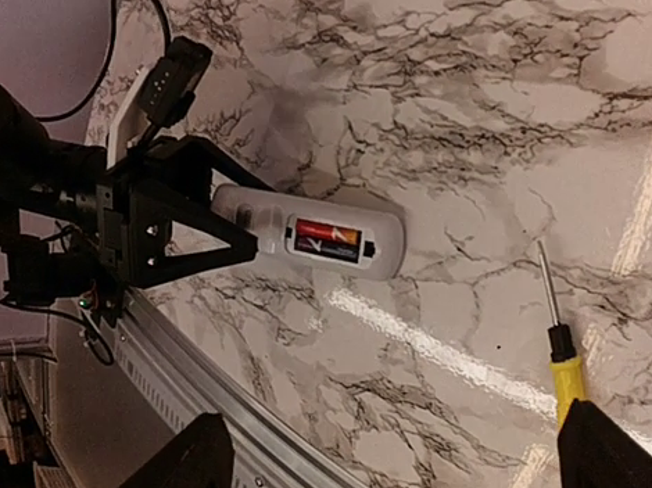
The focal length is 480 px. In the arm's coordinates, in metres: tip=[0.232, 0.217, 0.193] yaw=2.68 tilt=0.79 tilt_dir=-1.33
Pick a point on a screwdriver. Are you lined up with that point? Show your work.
Screwdriver: at (565, 358)
Where the gripper would land, going straight down: (572, 317)
Gap right in the picture ≈ 0.001 m
Gap up in the picture ≈ -0.020 m
Picture right, in the arm's axes = (cos(yaw), sin(yaw)) = (cos(2.68), sin(2.68)) = (-0.895, 0.445)
Picture up, in the arm's axes = (-sin(yaw), cos(yaw)) = (-0.445, -0.895)
Move = gap right · picture right + gap up · picture up = 0.001 · (-0.895, 0.445) + (-0.020) · (-0.445, -0.895) = (0.008, 0.018) m
Target = tip + move = (0.232, 0.217) + (0.008, 0.018) = (0.240, 0.235) m
Length of the move = √(0.008² + 0.018²) = 0.01970 m
Lined up (within 0.02 m)? 0.01970 < 0.02, so yes
